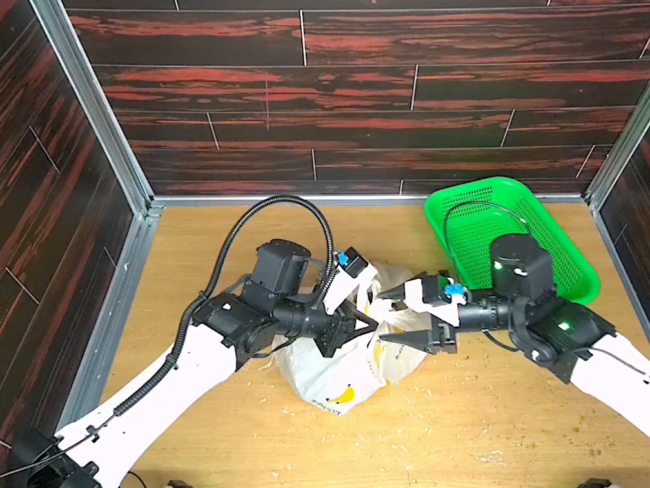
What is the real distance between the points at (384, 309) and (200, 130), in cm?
67.3
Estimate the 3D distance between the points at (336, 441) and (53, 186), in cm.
71.3
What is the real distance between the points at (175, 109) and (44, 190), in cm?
32.3
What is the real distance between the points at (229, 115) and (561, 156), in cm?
79.9
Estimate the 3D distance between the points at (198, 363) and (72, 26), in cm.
77.2
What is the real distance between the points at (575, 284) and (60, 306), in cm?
105.0
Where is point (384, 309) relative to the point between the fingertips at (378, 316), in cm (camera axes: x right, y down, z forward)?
0.9, -0.9, 0.7
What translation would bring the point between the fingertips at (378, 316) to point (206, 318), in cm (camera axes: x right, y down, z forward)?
-20.8, -1.4, -11.2
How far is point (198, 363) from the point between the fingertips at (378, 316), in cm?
25.8
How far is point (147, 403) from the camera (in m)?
0.458
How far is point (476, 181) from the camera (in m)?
1.142
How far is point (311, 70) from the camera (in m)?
0.962
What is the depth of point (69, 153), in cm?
95.4
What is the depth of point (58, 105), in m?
0.917
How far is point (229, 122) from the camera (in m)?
1.067
